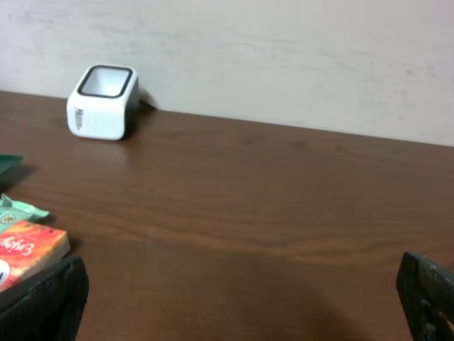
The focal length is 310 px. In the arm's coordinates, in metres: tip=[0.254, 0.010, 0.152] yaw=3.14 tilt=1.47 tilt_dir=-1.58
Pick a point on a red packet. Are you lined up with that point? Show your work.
Red packet: pixel (30, 245)
Where the gripper would land if lowered straight down: below the picture
Gap right in the picture ≈ -0.167 m
Gap up in the picture ≈ 0.126 m
Picture right, in the arm's axes = (cos(yaw), sin(yaw)) = (cos(3.14), sin(3.14)) = (-1.000, 0.002)
Picture up, in the arm's axes = (-sin(yaw), cos(yaw)) = (-0.002, -1.000)
Move = gap right × picture right + gap up × picture up = -0.167 × (-1.000, 0.002) + 0.126 × (-0.002, -1.000) = (0.167, -0.126) m
Target = tip + move = (0.254, 0.010) + (0.167, -0.126) = (0.421, -0.116) m
Length of the move = √(0.167² + (-0.126)²) = 0.209 m
Lined up (within 0.02 m)? 0.209 ≥ 0.02, so no
